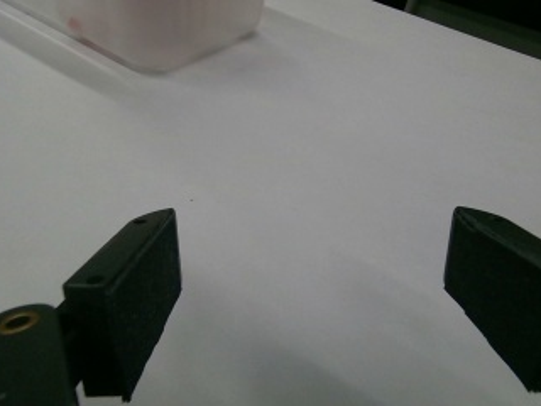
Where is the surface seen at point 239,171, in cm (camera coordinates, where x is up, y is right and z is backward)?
(1.7, -1.6, -19.5)

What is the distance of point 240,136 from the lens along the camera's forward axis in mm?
216

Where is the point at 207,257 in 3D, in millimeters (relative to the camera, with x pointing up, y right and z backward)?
(-23, -27, -157)

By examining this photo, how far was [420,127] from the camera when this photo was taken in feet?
0.830

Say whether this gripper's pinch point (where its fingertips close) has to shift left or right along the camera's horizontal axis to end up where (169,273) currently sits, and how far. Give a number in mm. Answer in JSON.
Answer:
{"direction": "left", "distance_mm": 37}

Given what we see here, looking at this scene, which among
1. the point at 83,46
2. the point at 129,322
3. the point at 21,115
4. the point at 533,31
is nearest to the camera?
the point at 129,322

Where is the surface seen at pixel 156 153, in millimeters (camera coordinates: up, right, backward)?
(26, -60, -196)

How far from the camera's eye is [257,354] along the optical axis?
132mm

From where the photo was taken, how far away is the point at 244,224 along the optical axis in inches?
6.78

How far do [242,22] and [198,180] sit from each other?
15.9 centimetres

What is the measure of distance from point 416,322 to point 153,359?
0.103 metres

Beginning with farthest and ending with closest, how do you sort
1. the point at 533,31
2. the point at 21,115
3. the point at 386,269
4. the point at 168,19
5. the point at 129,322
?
the point at 533,31 → the point at 168,19 → the point at 21,115 → the point at 386,269 → the point at 129,322

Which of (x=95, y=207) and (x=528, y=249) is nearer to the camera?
(x=528, y=249)

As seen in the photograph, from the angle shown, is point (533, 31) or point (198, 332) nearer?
point (198, 332)

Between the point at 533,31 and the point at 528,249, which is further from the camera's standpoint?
the point at 533,31

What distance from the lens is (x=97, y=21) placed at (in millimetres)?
229

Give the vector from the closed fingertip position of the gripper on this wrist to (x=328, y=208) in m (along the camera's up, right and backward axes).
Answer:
(0.003, 0.018, -0.075)

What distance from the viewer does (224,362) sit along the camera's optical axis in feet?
0.422

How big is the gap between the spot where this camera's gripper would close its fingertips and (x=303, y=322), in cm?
5.0

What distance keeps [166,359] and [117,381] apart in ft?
0.209

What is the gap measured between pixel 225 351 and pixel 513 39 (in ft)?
6.012

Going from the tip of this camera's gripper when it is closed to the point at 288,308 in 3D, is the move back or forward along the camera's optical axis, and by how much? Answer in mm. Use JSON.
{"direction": "forward", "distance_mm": 34}

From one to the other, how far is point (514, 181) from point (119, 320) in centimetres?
24.5

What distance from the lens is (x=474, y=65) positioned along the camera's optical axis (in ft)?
1.127

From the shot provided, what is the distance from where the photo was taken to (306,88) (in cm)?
26.5

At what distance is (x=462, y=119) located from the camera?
0.889 feet
